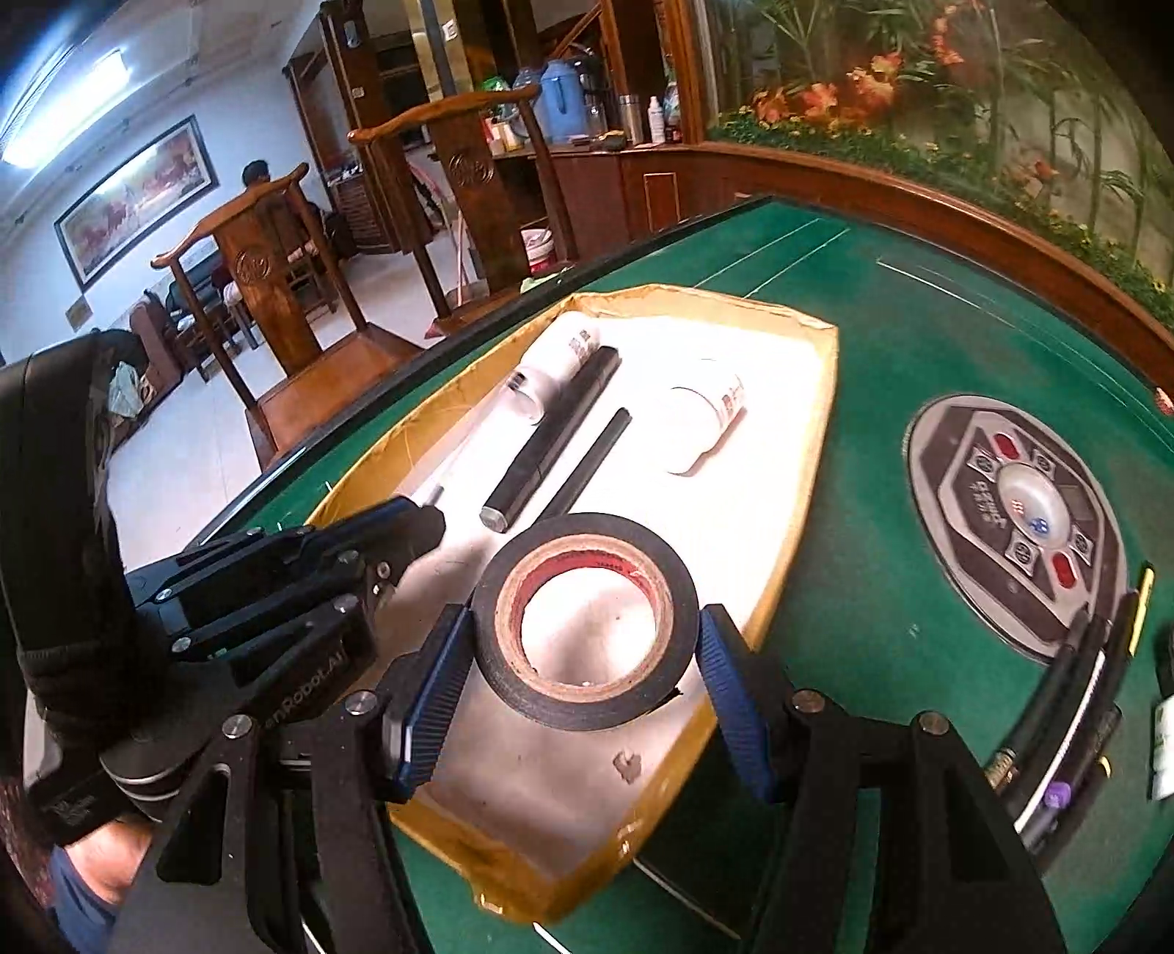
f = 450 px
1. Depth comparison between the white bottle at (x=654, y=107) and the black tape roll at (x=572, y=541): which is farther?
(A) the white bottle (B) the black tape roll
(A) the white bottle
